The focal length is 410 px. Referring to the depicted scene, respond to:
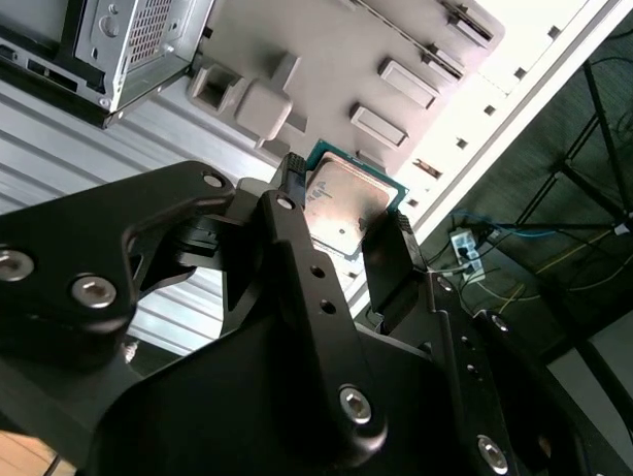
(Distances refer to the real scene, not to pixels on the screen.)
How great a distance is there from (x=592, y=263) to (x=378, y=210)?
1671mm

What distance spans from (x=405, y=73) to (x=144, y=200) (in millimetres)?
327

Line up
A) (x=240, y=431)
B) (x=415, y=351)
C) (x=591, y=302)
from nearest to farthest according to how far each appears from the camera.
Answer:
1. (x=240, y=431)
2. (x=415, y=351)
3. (x=591, y=302)

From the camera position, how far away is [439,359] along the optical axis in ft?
0.30

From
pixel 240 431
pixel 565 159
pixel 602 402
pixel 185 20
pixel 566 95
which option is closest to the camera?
pixel 240 431

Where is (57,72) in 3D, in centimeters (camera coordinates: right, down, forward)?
(-14.3, -9.1, 22.4)

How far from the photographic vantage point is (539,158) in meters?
1.29

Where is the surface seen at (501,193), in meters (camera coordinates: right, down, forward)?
(0.623, -0.149, 1.364)

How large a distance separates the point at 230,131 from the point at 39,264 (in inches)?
14.57

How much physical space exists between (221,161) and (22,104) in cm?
20.1

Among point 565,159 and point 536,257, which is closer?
point 565,159

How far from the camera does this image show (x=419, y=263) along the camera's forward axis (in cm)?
13.2

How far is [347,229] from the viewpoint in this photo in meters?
0.15

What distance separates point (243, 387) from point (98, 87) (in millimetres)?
223

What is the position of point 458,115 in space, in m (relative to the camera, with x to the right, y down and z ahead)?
(0.139, -0.121, 0.398)

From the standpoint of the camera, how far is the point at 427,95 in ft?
1.22

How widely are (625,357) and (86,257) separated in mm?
1476

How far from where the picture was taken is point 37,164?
438 millimetres

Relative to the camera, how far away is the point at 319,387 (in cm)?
6.4

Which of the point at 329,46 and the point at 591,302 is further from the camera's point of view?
the point at 591,302

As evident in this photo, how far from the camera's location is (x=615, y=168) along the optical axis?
1.04m

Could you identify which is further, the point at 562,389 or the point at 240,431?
the point at 562,389

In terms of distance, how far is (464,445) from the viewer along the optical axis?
68mm
